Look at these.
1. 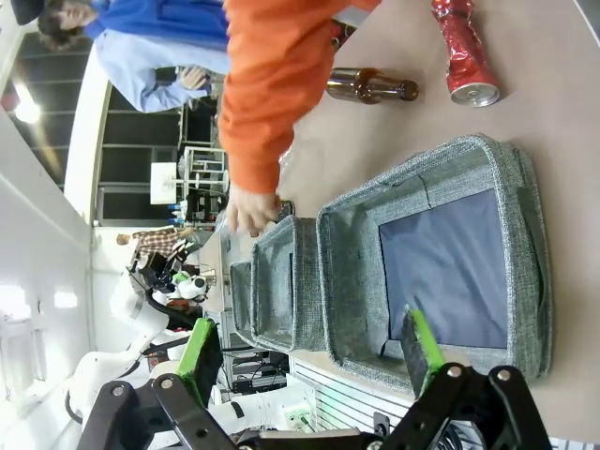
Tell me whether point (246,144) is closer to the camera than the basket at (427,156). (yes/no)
No
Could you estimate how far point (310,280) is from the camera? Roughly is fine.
51 cm
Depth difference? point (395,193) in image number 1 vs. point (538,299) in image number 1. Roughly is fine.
17 cm
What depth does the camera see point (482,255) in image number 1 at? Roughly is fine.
31 cm
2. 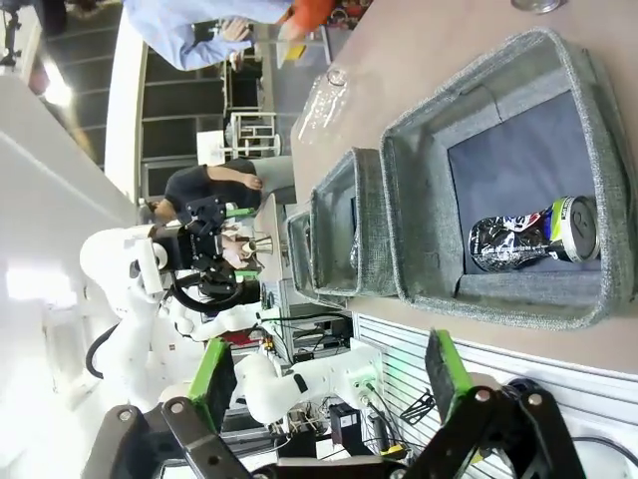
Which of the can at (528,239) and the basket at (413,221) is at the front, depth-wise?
The can
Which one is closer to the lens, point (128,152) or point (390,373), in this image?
Point (390,373)
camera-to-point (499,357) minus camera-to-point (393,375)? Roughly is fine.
-39 cm
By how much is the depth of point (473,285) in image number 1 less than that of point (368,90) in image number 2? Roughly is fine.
32 cm
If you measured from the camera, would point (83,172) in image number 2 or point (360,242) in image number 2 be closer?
Point (360,242) in image number 2
